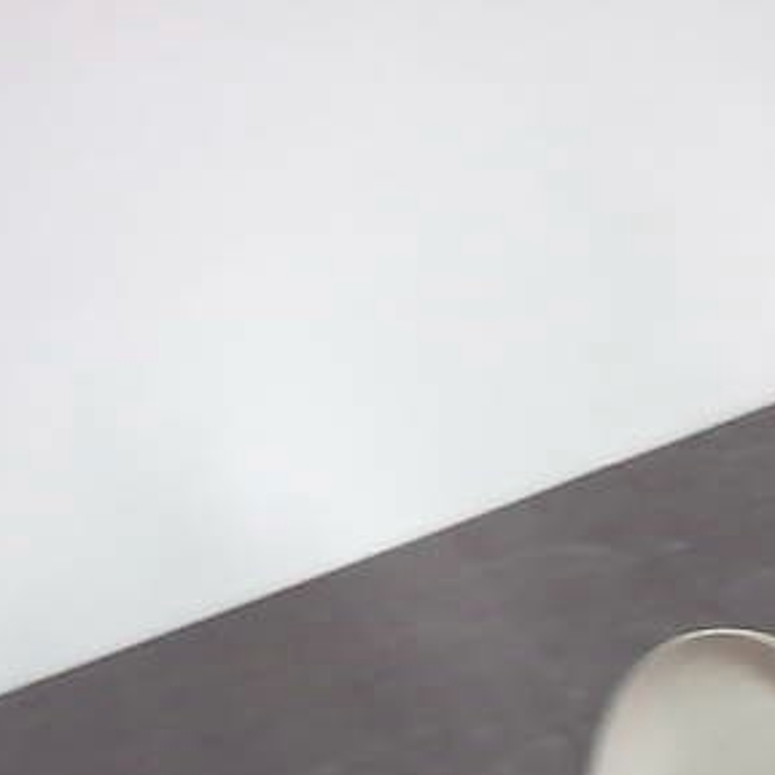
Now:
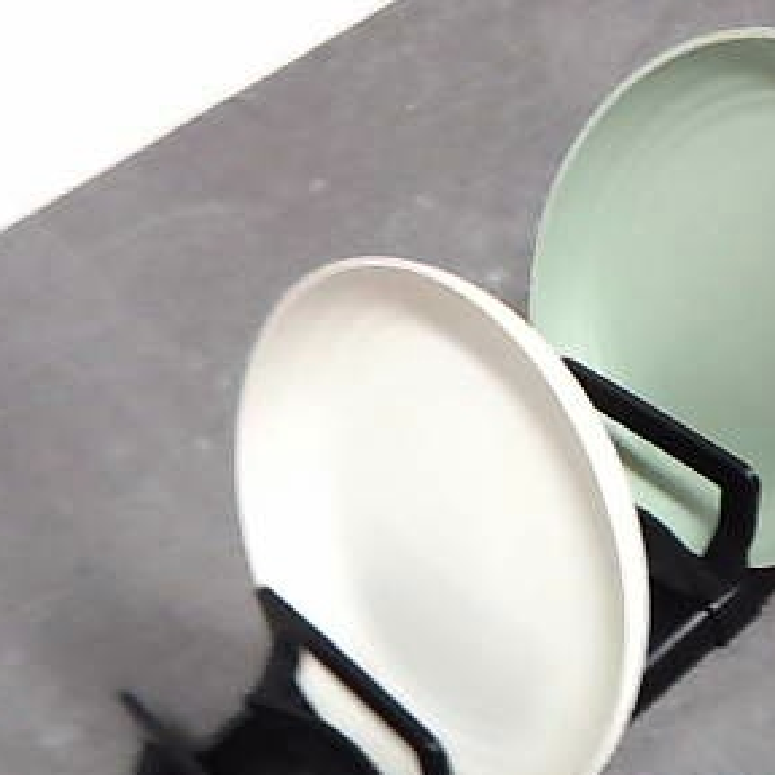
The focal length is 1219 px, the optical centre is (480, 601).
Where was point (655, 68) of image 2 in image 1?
out of view
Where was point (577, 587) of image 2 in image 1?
out of view
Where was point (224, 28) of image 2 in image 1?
[624, 411]
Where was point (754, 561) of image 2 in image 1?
out of view
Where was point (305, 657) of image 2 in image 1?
out of view
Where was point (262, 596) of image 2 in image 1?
out of view
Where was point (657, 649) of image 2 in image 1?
out of view
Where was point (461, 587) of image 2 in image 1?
out of view
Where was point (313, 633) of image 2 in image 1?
out of view
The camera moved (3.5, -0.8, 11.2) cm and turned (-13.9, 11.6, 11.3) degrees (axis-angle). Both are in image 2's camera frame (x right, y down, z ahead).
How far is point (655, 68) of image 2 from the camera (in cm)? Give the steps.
Same point in image 1: out of view, so can't triangulate
Depth by eye: about 47.8 cm
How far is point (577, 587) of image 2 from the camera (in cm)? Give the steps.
Same point in image 1: out of view, so can't triangulate
Depth by eye: about 39.8 cm
